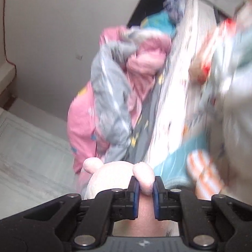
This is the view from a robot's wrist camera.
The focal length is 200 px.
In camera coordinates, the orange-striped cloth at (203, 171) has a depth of 31 centimeters.
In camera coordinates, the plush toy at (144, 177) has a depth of 12 centimeters.
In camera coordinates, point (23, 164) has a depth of 280 centimeters.
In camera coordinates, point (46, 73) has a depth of 315 centimeters.
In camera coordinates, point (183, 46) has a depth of 83 centimeters.
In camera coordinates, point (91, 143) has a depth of 144 centimeters.
